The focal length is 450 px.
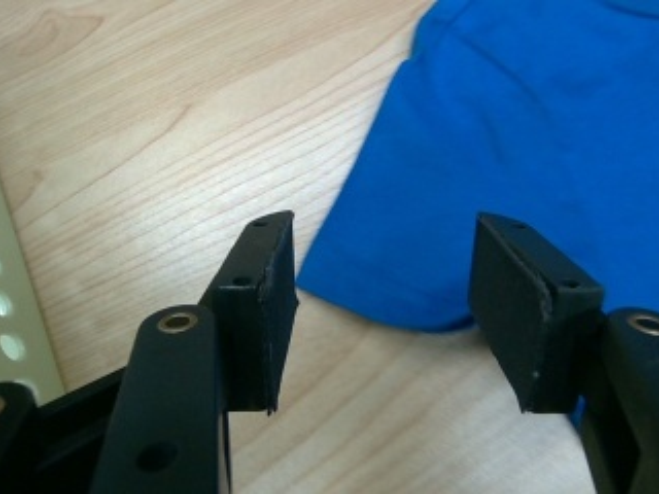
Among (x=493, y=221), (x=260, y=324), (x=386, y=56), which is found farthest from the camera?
(x=386, y=56)

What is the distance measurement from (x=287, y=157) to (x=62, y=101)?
0.100 meters

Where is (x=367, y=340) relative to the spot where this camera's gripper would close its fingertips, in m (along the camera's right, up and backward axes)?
(-0.001, -0.025, -0.042)

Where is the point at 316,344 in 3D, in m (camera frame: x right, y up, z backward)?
(-0.004, -0.034, -0.155)

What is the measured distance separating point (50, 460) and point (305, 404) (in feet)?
0.314

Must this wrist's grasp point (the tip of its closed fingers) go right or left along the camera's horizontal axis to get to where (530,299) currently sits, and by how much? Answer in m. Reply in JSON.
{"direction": "right", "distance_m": 0.023}

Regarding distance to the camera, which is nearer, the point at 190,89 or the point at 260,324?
the point at 260,324

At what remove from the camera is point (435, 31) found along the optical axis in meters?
0.188

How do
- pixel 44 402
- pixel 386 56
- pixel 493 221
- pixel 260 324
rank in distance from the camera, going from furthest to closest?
1. pixel 386 56
2. pixel 44 402
3. pixel 493 221
4. pixel 260 324

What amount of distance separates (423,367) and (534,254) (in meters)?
0.076

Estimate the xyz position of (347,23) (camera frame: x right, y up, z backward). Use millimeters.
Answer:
(8, 97, -194)

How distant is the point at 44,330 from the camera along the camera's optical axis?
0.160 metres

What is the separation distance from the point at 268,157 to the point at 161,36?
0.079 meters

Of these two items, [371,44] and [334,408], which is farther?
[371,44]

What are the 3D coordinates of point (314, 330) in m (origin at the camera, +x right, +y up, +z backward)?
(-0.005, -0.029, -0.157)

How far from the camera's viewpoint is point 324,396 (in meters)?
0.150

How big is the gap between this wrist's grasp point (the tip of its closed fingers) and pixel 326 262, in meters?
0.051

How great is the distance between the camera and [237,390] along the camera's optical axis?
84 millimetres

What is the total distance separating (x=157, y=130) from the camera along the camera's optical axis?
7.27 inches

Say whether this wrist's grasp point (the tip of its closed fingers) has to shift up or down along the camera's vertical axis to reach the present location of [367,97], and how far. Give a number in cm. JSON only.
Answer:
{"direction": "up", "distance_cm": 6.9}

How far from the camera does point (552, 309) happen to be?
0.075 metres

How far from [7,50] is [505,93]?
21.6 centimetres

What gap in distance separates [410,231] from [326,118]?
0.058 metres

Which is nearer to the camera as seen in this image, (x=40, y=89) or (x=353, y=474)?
(x=353, y=474)

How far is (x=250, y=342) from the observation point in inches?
3.19

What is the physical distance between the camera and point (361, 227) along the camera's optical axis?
0.539ft

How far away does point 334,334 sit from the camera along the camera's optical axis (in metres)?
0.156
